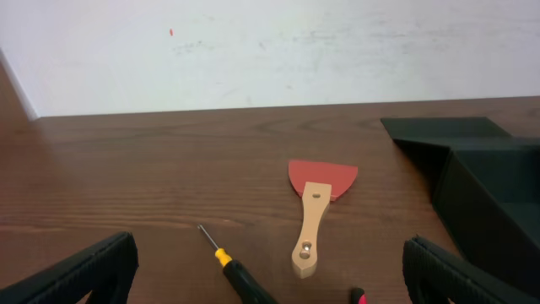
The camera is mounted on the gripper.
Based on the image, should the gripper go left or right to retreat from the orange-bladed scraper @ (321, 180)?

left

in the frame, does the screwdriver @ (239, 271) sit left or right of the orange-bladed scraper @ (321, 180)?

left

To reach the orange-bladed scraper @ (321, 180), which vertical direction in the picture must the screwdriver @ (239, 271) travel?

up

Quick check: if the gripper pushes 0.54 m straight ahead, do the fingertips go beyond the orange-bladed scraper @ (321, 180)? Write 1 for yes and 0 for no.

1

